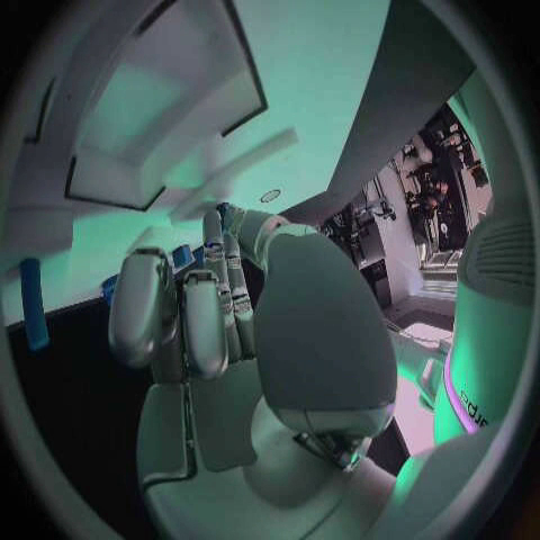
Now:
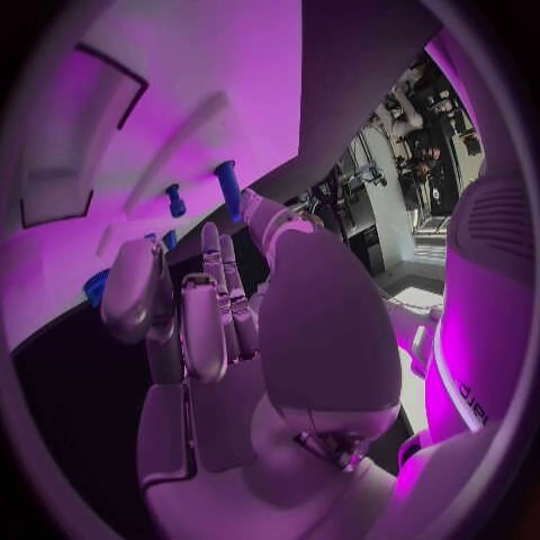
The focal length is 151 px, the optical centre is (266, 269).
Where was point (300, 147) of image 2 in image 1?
[331, 181]
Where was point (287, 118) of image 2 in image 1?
[331, 160]
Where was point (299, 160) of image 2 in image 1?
[327, 195]
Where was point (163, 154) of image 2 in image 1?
[231, 172]
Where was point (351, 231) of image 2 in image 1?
[361, 264]
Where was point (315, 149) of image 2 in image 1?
[342, 186]
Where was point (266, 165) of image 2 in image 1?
[300, 198]
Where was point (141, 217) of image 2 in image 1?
[184, 228]
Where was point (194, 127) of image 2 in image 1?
[265, 155]
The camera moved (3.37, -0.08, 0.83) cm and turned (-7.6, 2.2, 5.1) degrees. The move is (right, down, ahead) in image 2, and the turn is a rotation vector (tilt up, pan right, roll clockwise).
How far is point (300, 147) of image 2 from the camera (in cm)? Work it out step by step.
Match in image 1: (331, 181)
Lens distortion: too large to triangulate
Depth ≈ 18.9 cm
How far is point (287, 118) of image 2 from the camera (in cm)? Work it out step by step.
Match in image 1: (331, 160)
Lens distortion: too large to triangulate
Depth ≈ 11.1 cm
